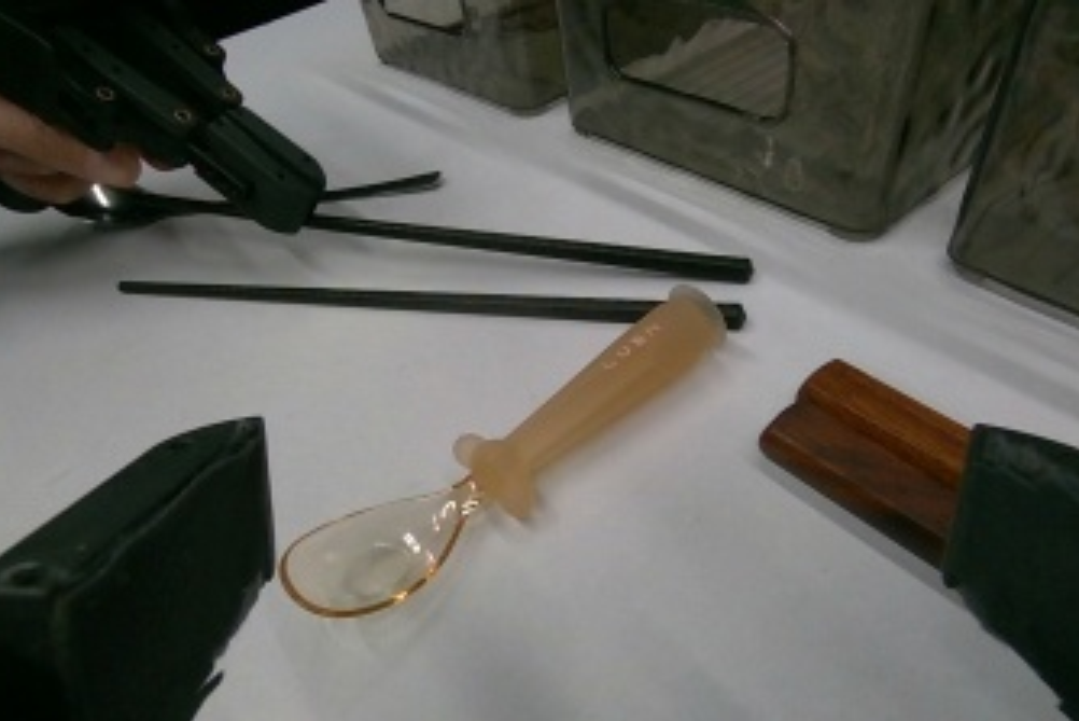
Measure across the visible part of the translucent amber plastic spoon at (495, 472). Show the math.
Real size ≈ 12.8 cm
Edge pixels: (299, 603), (722, 323)
Apparent size = √((722 - 299)² + (603 - 323)²) = 507 px
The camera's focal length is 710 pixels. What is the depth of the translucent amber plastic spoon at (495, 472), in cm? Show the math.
Depth = focal length · real size / apparent size = 710 · 12.8 / 507 = 17.9 cm
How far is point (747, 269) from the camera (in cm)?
21.5
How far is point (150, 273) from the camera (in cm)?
28.7
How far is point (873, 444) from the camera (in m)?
0.157
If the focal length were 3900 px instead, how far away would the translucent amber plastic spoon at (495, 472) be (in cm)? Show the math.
Depth = focal length · real size / apparent size = 3900 · 12.8 / 507 = 98.5 cm
